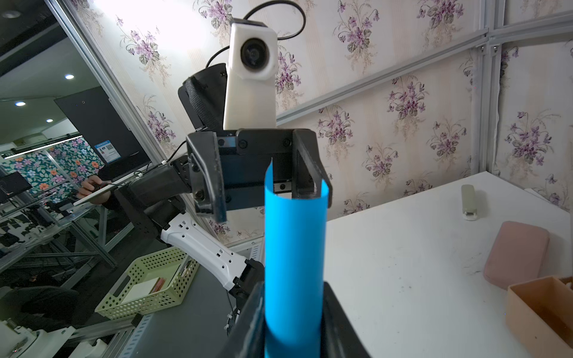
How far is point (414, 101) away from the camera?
628mm

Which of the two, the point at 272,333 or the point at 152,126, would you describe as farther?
the point at 152,126

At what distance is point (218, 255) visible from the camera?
0.453m

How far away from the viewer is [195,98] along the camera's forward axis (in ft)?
0.744

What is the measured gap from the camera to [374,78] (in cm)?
57.8

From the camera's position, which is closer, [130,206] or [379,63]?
[130,206]

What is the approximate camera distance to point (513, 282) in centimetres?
37.7

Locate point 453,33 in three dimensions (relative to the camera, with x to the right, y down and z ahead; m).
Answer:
(0.453, -0.371, 0.550)

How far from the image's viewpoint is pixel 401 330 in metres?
0.395

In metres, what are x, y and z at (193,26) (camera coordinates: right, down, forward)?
(-0.254, -0.378, 0.537)

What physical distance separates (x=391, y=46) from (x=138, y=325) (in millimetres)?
1114

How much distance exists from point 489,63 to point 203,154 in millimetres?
790

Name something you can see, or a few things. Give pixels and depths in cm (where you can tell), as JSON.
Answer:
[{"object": "paper", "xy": [294, 248]}, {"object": "small stapler", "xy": [470, 201], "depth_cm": 54.5}]

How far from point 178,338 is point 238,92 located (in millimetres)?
671

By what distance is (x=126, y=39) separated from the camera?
54.9cm

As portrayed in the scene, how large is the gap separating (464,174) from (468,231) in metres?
0.310

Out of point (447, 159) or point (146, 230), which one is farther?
point (447, 159)

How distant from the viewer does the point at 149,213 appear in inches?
16.11
